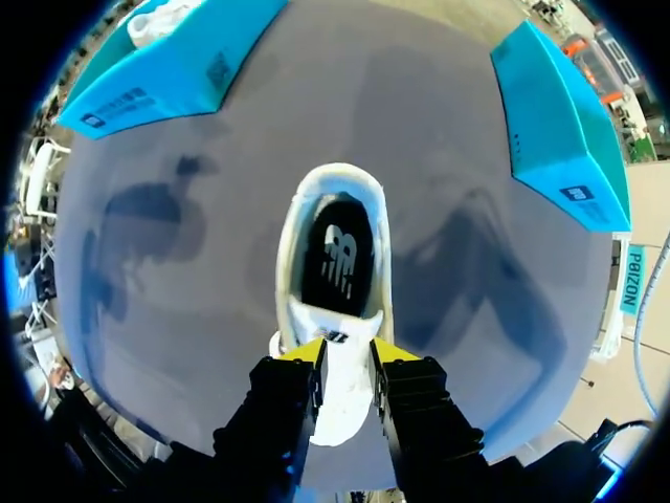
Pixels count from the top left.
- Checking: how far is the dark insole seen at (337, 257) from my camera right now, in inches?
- 7.1 inches.
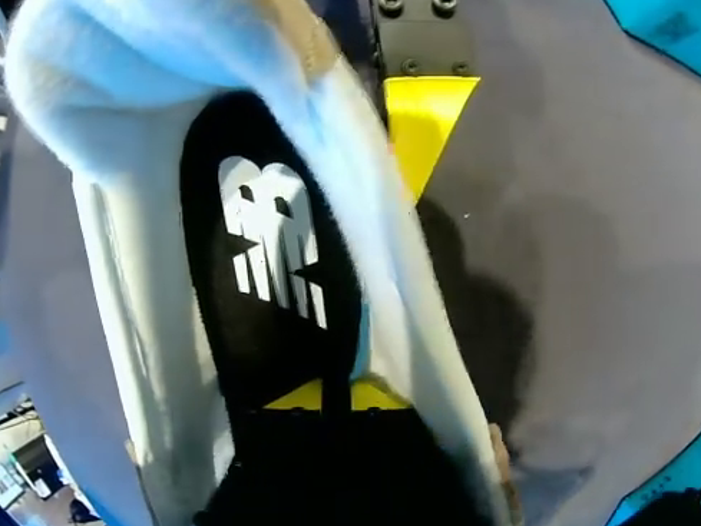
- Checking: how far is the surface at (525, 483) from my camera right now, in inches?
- 5.2 inches.
